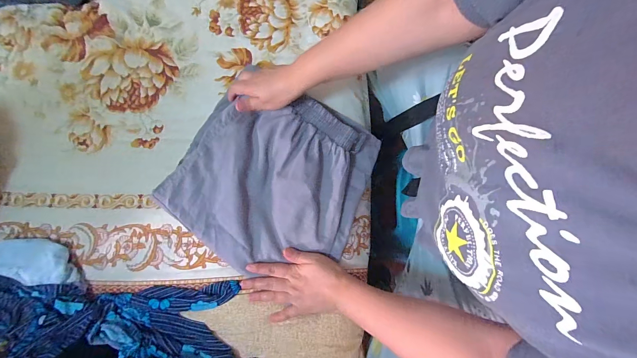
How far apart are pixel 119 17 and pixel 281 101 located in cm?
40.3

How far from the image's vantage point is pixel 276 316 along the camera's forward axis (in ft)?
1.55

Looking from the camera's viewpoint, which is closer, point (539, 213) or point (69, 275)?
point (539, 213)

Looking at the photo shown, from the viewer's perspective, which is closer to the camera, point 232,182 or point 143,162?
point 232,182

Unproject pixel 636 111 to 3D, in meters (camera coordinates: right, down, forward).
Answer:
(0.167, -0.035, 0.158)

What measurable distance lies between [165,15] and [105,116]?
0.726ft

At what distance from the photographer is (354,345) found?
47.3cm

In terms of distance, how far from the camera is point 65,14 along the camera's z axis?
581 mm

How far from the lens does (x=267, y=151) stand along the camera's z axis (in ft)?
1.56

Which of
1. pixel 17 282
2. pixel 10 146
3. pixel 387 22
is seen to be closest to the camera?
pixel 387 22

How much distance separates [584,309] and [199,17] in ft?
2.19

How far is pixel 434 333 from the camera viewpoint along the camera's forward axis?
1.095 ft

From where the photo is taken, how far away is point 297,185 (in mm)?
470

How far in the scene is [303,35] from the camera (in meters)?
0.56

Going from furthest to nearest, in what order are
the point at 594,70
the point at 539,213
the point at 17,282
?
the point at 17,282 → the point at 539,213 → the point at 594,70

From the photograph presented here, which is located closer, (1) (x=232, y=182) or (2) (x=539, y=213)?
(2) (x=539, y=213)

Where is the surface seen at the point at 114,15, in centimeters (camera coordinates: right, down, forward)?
(-39.2, -31.4, 58.1)

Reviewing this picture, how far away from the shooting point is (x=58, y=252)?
18.86 inches

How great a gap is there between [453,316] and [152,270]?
442mm

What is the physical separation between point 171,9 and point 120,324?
0.56 meters

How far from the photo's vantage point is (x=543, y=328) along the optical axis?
0.671ft

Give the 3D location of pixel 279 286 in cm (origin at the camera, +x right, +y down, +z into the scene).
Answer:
(-6.0, 16.7, 46.9)

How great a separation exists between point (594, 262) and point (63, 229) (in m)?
0.68
